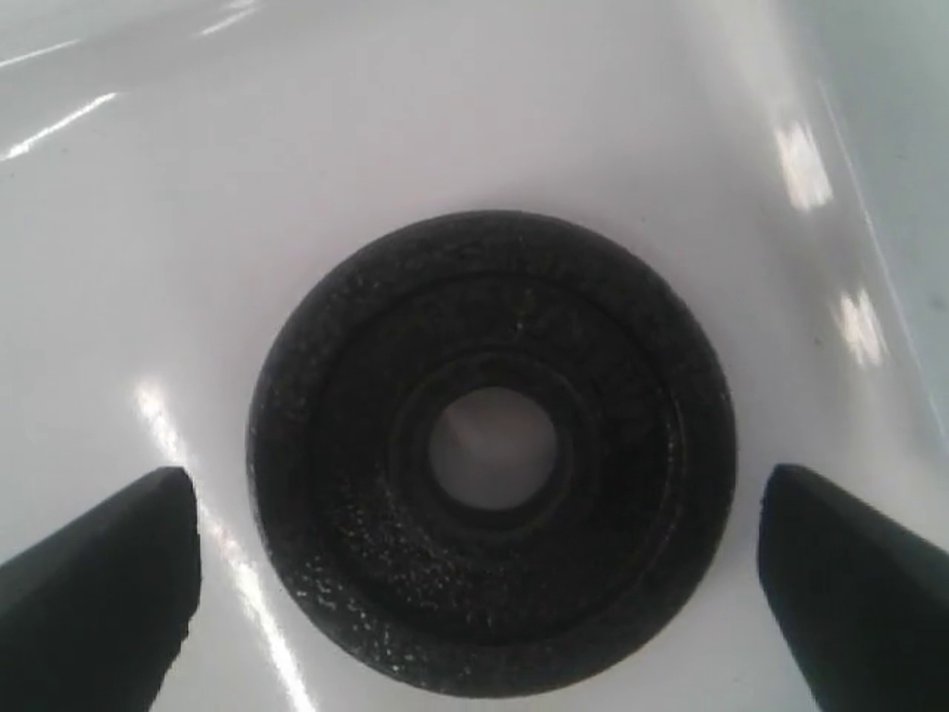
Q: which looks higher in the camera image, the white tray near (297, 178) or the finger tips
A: The white tray near (297, 178) is higher in the camera image.
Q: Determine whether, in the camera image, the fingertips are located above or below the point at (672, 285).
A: In the camera image, the fingertips are below the point at (672, 285).
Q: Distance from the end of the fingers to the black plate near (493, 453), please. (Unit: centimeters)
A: I estimate 3.1 centimetres.
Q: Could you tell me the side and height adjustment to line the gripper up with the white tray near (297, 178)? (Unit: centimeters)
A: The offset is 4.0 centimetres to the left and 4.5 centimetres up.
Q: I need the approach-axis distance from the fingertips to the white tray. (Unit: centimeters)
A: 6.1 centimetres ahead.
